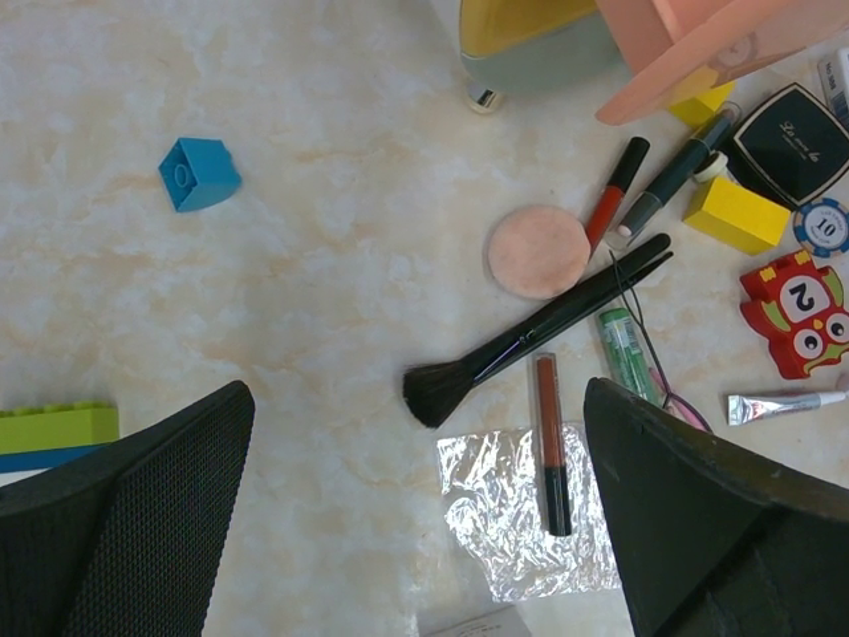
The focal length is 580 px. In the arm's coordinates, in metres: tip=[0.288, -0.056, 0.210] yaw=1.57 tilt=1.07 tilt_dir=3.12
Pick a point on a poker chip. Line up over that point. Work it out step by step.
Poker chip: at (824, 226)
Where the gripper would land: (404, 417)
Error right in the picture ≈ 0.268 m
Error up in the picture ≈ 0.119 m
Picture right, in the arm's axes = (cos(yaw), sin(yaw)) = (cos(1.57), sin(1.57)) = (0.001, 1.000)
Picture up, in the arm's axes = (-sin(yaw), cos(yaw)) = (-1.000, 0.001)
Move = error right × picture right + error up × picture up = 0.268 × (0.001, 1.000) + 0.119 × (-1.000, 0.001) = (-0.119, 0.268) m
Target = tip + move = (0.288, -0.056) + (-0.119, 0.268) = (0.169, 0.212) m
Distance to move = √((-0.119)² + 0.268²) = 0.293 m
Lined up already (within 0.02 m)? 0.293 ≥ 0.02, so no
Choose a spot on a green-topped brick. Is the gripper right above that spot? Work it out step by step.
Green-topped brick: at (23, 430)
Where the gripper would land: (404, 417)
Error right in the picture ≈ -0.201 m
Error up in the picture ≈ -0.008 m
Picture right, in the arm's axes = (cos(yaw), sin(yaw)) = (cos(1.57), sin(1.57)) = (0.001, 1.000)
Picture up, in the arm's axes = (-sin(yaw), cos(yaw)) = (-1.000, 0.001)
Move = error right × picture right + error up × picture up = -0.201 × (0.001, 1.000) + (-0.008) × (-1.000, 0.001) = (0.008, -0.201) m
Target = tip + move = (0.288, -0.056) + (0.008, -0.201) = (0.296, -0.257) m
Distance to move = √(0.008² + (-0.201)²) = 0.201 m
Lined up (within 0.02 m)? 0.201 ≥ 0.02, so no
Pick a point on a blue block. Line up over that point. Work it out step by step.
Blue block: at (195, 169)
Where the gripper would land: (404, 417)
Error right in the picture ≈ -0.119 m
Error up in the picture ≈ 0.137 m
Picture right, in the arm's axes = (cos(yaw), sin(yaw)) = (cos(1.57), sin(1.57)) = (0.001, 1.000)
Picture up, in the arm's axes = (-sin(yaw), cos(yaw)) = (-1.000, 0.001)
Move = error right × picture right + error up × picture up = -0.119 × (0.001, 1.000) + 0.137 × (-1.000, 0.001) = (-0.137, -0.119) m
Target = tip + move = (0.288, -0.056) + (-0.137, -0.119) = (0.151, -0.175) m
Distance to move = √((-0.137)² + (-0.119)²) = 0.181 m
Lined up already (within 0.02 m)? 0.181 ≥ 0.02, so no
